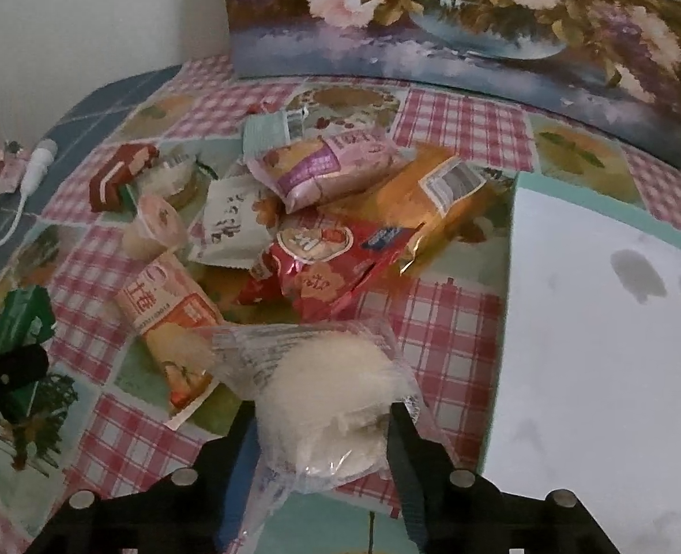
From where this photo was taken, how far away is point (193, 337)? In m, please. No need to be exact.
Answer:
0.15
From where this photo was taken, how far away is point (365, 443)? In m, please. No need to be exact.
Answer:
0.12
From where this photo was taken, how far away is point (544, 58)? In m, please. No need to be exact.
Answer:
0.28
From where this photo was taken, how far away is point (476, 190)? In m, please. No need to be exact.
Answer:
0.19
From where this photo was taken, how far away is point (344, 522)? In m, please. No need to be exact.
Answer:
0.13
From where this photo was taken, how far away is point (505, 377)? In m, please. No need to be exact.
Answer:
0.16
